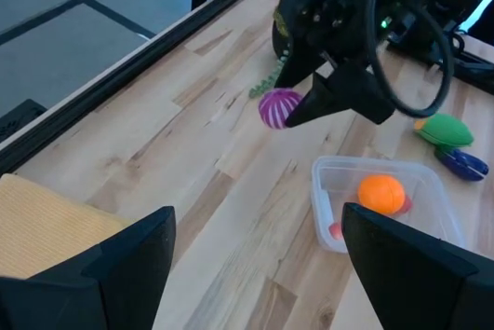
- Looking at the ball seen at [279, 101], how wide is it?
- 1.5 in
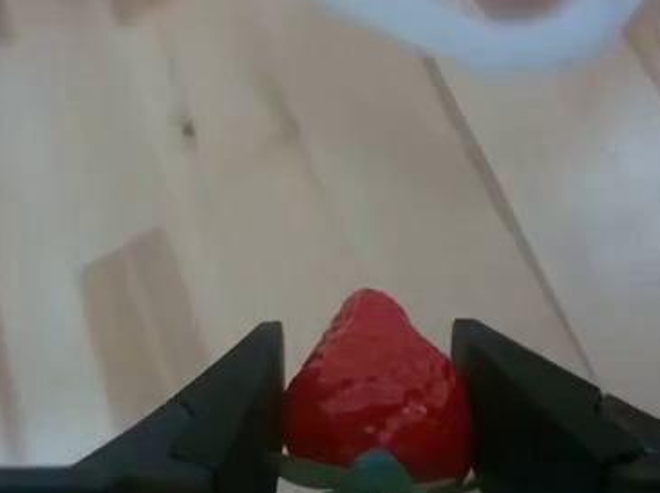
- Looking at the red strawberry seen at [377, 398], how wide is it?
- 1.0 in
